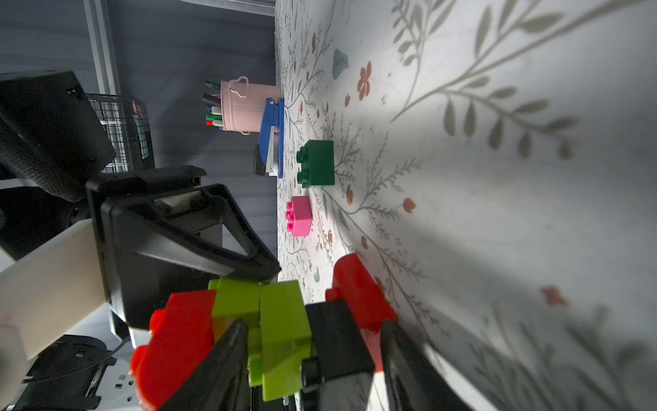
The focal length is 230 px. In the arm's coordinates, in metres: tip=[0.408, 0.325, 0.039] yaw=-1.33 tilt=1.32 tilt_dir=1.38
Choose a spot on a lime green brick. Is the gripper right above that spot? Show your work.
Lime green brick: pixel (284, 319)
Going straight down, the gripper lands at: (319, 332)
Offset right in the image ≈ -0.003 m
Offset up in the image ≈ 0.006 m
Image right, in the arm's axes = (cos(yaw), sin(yaw)) = (cos(-1.33), sin(-1.33)) = (0.238, -0.971)
Image up, in the arm's axes = (-sin(yaw), cos(yaw)) = (0.971, 0.238)
Move = offset right × image right + offset up × image up = -0.003 × (0.238, -0.971) + 0.006 × (0.971, 0.238) = (0.005, 0.004) m
Target = tip + move = (0.408, 0.325) + (0.005, 0.004) = (0.413, 0.329) m
Length of the move = √(0.005² + 0.004²) = 0.006 m
Lined up (within 0.02 m)? 0.006 < 0.02, so yes
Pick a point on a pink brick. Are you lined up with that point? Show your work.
Pink brick: pixel (297, 214)
Going straight down, the gripper lands at: (319, 332)
Offset right in the image ≈ -0.150 m
Offset up in the image ≈ 0.030 m
Image right, in the arm's axes = (cos(yaw), sin(yaw)) = (cos(-1.33), sin(-1.33)) = (0.238, -0.971)
Image up, in the arm's axes = (-sin(yaw), cos(yaw)) = (0.971, 0.238)
Move = offset right × image right + offset up × image up = -0.150 × (0.238, -0.971) + 0.030 × (0.971, 0.238) = (-0.007, 0.153) m
Target = tip + move = (0.408, 0.325) + (-0.007, 0.153) = (0.401, 0.478) m
Length of the move = √((-0.007)² + 0.153²) = 0.153 m
Lined up (within 0.02 m)? 0.153 ≥ 0.02, so no
